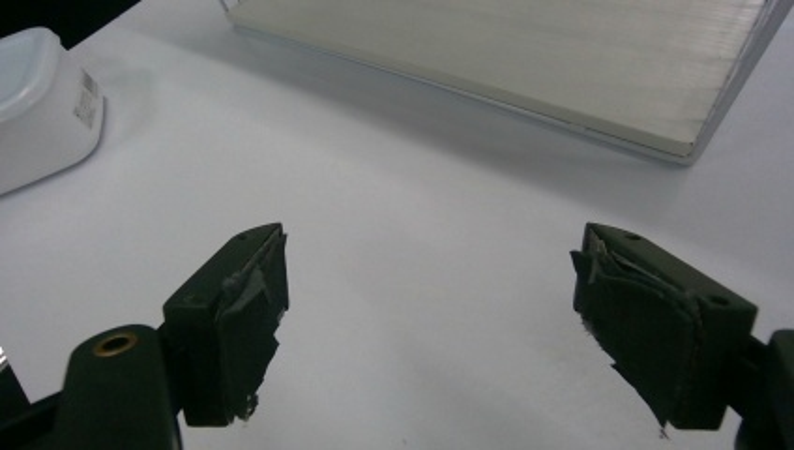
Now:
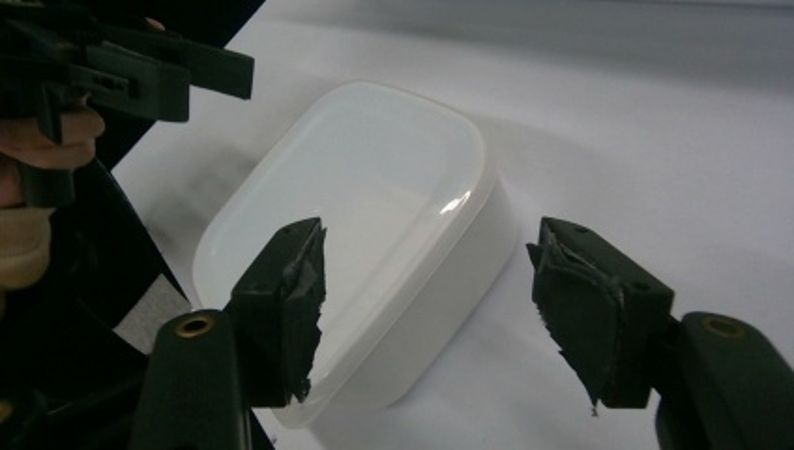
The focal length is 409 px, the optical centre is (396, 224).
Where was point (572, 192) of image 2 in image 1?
[369, 232]
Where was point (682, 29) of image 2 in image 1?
[463, 116]
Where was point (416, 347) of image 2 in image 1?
hidden
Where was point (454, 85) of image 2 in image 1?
[295, 129]
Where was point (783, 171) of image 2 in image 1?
[502, 230]
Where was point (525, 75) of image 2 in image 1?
[352, 131]
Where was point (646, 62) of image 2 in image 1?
[437, 137]
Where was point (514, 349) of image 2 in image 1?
[304, 361]
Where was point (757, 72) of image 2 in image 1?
[500, 157]
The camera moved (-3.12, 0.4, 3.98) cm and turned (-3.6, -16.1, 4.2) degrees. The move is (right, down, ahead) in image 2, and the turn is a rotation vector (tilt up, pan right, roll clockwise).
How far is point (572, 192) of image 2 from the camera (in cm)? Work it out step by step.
In image 1: (369, 232)
Lens distortion: small
Without the rotation = (369, 232) rotated by (3.6, 16.1, -4.2) degrees = (485, 204)
Shift in x = 485 - 572 = -87 px
Pixels from centre = 485 - 396 = 89 px
Depth = (focal length * move right - pixels from centre * move ahead) / shift = (409 * (-3.12) - 89 * 3.98) / (-87) = (-1276.08 - 354.22) / (-87) = -1630.3 / (-87) = 18.7 cm
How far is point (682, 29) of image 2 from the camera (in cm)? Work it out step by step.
In image 1: (463, 116)
Lens distortion: small
Without the rotation = (463, 116) rotated by (3.6, 16.1, -4.2) degrees = (583, 67)
Shift in x = 583 - 682 = -99 px
Pixels from centre = 583 - 396 = 187 px
Depth = (focal length * move right - pixels from centre * move ahead) / shift = (409 * (-3.12) - 187 * 3.98) / (-99) = (-1276.08 - 744.26) / (-99) = -2020.34 / (-99) = 20.4 cm
